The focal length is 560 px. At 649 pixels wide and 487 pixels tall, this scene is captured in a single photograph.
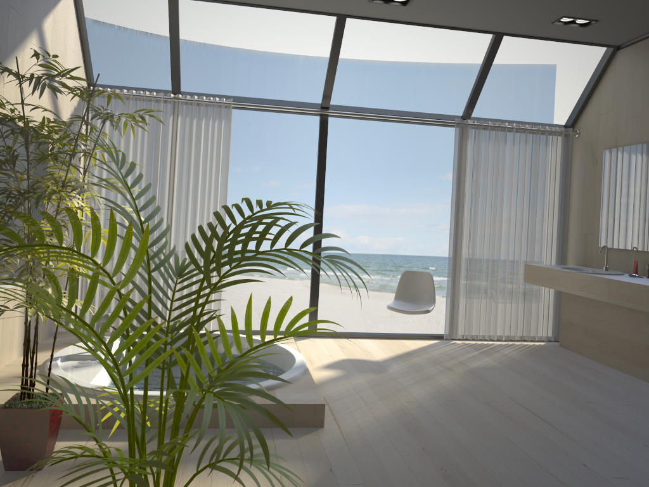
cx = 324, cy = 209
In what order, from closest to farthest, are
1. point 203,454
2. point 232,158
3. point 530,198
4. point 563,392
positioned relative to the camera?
point 203,454
point 563,392
point 530,198
point 232,158

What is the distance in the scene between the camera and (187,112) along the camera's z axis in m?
4.89

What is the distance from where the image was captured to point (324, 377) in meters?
3.89

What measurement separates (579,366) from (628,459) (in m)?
1.94

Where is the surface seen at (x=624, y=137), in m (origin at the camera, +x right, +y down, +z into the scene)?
(2.58, -0.62, 4.82)

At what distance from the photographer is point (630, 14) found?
4212 mm

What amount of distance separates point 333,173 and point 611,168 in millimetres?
10896

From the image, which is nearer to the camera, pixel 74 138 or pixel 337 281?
pixel 74 138

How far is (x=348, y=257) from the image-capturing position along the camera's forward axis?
51.0ft

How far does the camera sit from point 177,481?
90.3 inches

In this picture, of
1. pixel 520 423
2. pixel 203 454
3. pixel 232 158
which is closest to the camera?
pixel 203 454

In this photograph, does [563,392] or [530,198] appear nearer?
[563,392]

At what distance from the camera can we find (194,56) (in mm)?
14787

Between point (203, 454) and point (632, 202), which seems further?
point (632, 202)

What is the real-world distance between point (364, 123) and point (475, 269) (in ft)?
35.3

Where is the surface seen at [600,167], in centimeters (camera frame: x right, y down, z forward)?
(251, -39, 511)

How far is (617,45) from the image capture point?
4.94 m

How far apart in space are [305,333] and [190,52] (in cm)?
1454

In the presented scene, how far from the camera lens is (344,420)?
10.1 ft

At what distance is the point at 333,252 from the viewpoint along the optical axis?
1555 cm

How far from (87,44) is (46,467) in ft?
11.2

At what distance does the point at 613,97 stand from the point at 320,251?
447 cm

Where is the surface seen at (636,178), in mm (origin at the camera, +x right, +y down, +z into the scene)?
(2564, -257, 4609)
